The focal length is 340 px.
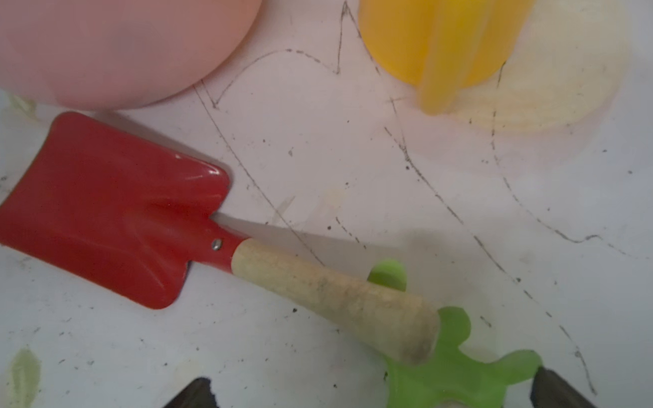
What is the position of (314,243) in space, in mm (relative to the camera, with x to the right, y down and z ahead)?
(-5, 18, 170)

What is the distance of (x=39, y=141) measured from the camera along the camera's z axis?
0.683ft

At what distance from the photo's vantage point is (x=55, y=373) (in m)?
0.169

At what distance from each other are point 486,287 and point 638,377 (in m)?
0.074

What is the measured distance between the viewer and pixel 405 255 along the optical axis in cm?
16.2

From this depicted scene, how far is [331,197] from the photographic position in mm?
176

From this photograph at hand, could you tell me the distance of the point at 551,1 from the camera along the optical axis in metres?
0.194

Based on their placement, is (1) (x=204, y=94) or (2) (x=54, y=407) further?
(1) (x=204, y=94)

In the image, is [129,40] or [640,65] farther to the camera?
[640,65]

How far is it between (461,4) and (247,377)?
15.9cm

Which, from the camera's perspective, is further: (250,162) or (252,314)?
(250,162)

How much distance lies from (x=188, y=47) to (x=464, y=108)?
143 mm

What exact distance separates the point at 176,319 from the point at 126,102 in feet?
0.354

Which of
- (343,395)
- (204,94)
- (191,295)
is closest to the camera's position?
(343,395)

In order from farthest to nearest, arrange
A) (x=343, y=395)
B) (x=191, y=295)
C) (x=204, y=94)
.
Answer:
(x=204, y=94)
(x=191, y=295)
(x=343, y=395)

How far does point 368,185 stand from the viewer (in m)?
0.175

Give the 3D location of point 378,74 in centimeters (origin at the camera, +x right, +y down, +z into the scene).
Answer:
(3.1, -7.0, 19.3)

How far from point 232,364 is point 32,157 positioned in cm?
15.4

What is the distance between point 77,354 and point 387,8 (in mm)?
206

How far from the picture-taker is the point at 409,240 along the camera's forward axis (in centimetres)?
16.4

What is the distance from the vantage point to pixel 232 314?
0.166m

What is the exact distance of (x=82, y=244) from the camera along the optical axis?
0.177m

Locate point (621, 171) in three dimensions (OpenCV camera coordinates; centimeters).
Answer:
(15.7, -1.6, 15.9)
